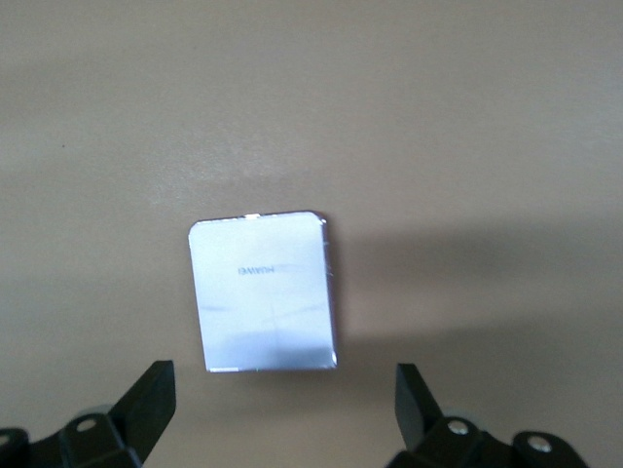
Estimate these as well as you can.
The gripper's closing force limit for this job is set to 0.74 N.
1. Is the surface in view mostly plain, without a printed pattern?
Yes, it's plain.
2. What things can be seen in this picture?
A shiny silvery rectangular object, two black gripper fingers, a beige surface
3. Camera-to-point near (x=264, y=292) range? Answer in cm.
20.0
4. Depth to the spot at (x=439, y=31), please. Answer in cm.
19.8
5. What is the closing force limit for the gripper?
The closing force limit is 0.74 N.
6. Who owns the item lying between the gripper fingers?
The photo can't show who owns it.
